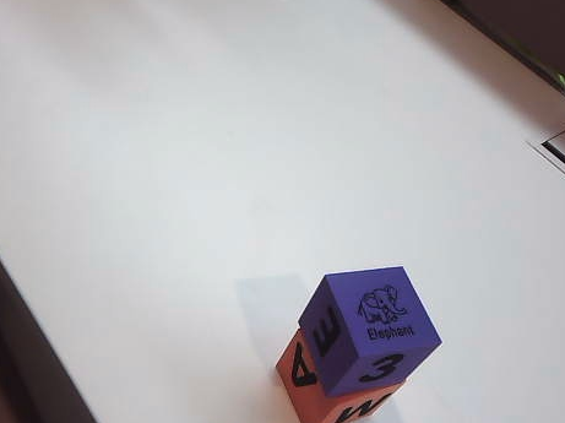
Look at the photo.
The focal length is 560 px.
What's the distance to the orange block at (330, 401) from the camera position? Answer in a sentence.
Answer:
The orange block at (330, 401) has a depth from the camera of 30.6 cm.
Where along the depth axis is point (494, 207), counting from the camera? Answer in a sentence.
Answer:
In camera coordinates, point (494, 207) has a depth of 54.1 cm.
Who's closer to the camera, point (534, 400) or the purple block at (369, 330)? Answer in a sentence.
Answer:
Checking point (534, 400) against the purple block at (369, 330), the one with less depth is the purple block at (369, 330).
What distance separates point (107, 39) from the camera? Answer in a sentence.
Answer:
The range from the camera to point (107, 39) is 54.5 cm.
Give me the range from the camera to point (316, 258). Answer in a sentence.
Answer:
The distance from the camera to point (316, 258) is 43.6 cm.
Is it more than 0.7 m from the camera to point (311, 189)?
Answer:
No.
